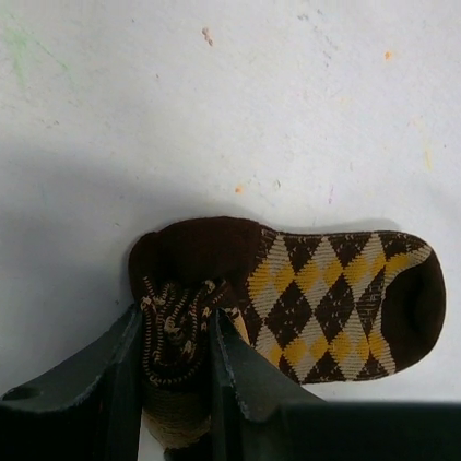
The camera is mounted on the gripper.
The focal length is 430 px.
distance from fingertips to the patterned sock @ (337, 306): 0.092 m
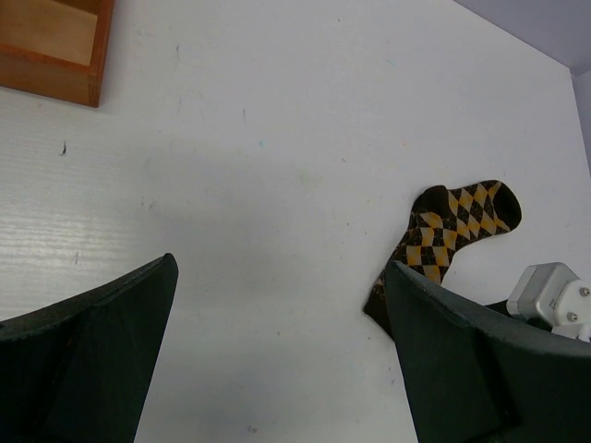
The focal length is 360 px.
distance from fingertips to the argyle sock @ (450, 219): 0.383 m
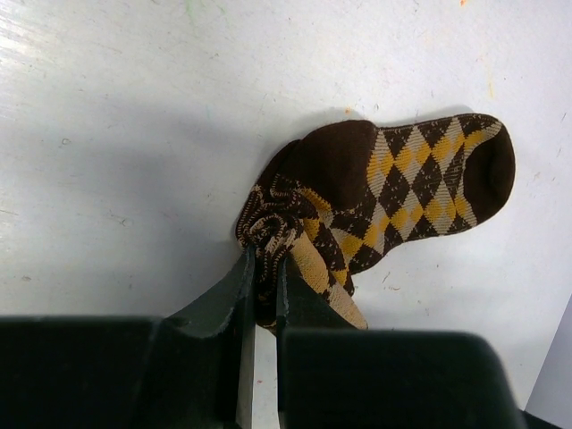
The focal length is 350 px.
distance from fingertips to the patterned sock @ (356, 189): 0.058 m
